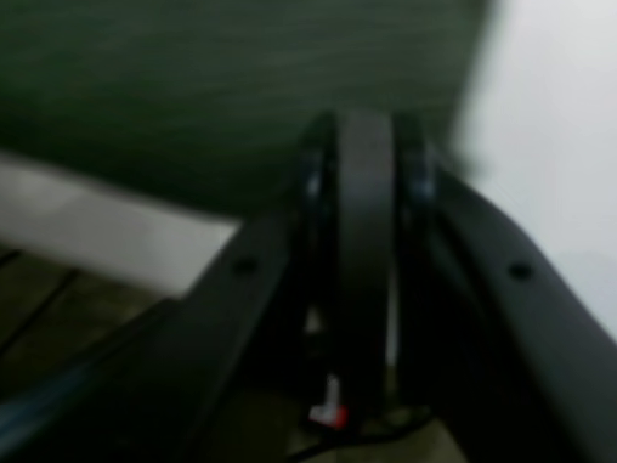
- Camera-to-pixel (38,99) range?
- 216 millimeters
- i need the depth for pixel (349,176)
- 96 millimeters
- whats closer to the camera pixel (188,63) or pixel (167,351)
- pixel (167,351)
- what depth is pixel (363,97) at
- 190 millimeters
